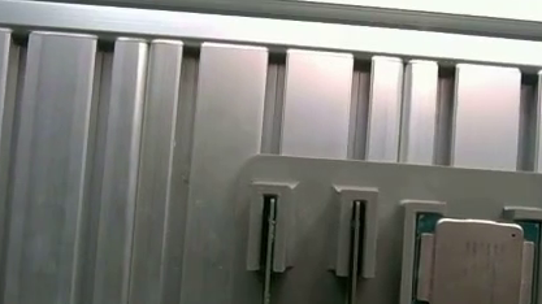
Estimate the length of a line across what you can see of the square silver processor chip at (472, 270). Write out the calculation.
Real size ≈ 3.8 cm
Edge pixels: (432, 268), (521, 274)
Apparent size = √((521 − 432)² + (274 − 268)²) = 89 px
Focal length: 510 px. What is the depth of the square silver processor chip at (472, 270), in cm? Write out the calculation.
Distance = focal length × real size / apparent size = 510 × 3.8 / 89 = 21.8 cm
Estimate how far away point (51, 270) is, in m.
0.231
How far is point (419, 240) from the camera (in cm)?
21.9
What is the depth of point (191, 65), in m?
0.240
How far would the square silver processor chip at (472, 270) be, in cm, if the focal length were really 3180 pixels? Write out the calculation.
Distance = focal length × real size / apparent size = 3180 × 3.8 / 89 = 135.8 cm
